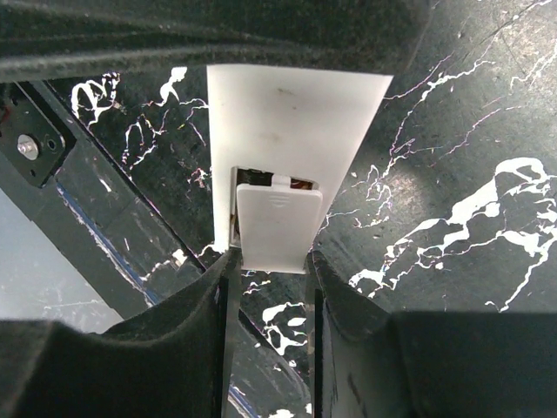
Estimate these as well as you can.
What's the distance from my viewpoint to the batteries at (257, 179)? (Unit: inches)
4.1 in, roughly.
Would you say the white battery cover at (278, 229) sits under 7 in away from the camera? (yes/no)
yes
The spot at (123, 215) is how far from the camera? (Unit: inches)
The depth is 11.9 in.
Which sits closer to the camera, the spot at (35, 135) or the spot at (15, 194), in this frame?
The spot at (35, 135), I think.
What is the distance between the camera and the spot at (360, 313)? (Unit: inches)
The spot at (360, 313) sits about 3.2 in away.
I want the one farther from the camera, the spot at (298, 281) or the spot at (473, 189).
The spot at (298, 281), it's more distant.
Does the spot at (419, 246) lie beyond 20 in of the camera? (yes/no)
no
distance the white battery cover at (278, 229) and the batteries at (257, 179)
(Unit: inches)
Estimated: 1.1 in.
